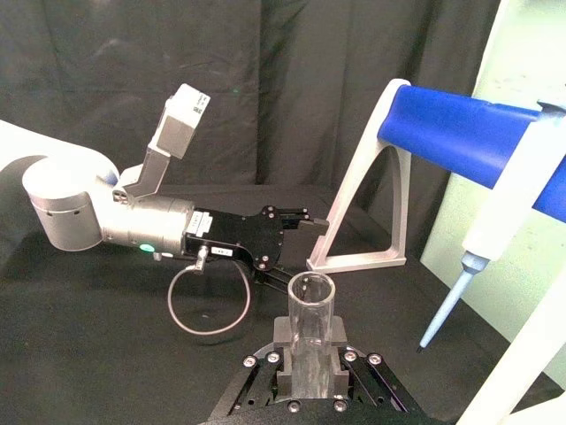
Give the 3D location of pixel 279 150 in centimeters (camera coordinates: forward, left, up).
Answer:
(80.5, 0.5, 14.6)

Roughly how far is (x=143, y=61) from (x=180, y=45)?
0.253 ft

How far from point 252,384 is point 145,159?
0.21 m

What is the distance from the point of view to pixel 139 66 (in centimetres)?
66.1

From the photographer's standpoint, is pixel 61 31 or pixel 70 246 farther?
pixel 61 31

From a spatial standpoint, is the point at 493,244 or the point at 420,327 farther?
the point at 420,327

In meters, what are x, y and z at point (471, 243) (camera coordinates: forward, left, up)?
(0.266, -0.146, -0.024)

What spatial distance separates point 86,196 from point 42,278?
19.7 cm

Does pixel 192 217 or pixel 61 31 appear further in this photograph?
pixel 61 31

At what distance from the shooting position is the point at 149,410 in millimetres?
299

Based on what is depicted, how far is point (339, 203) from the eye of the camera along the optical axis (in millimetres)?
475

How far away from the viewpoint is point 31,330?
364 millimetres

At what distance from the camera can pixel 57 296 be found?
16.28 inches

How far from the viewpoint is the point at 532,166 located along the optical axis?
0.24 metres

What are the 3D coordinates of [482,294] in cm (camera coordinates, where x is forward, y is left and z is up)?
(81.0, -46.9, -19.0)

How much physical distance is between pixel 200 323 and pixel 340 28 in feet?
2.05

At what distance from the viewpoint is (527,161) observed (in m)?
0.24

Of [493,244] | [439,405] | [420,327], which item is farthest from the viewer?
[420,327]

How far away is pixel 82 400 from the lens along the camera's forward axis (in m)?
0.30

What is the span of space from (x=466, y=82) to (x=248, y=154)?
1.677 feet

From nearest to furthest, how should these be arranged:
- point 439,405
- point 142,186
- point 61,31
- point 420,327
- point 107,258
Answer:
point 142,186 < point 439,405 < point 420,327 < point 107,258 < point 61,31

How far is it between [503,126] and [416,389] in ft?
0.88

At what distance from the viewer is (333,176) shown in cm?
85.8
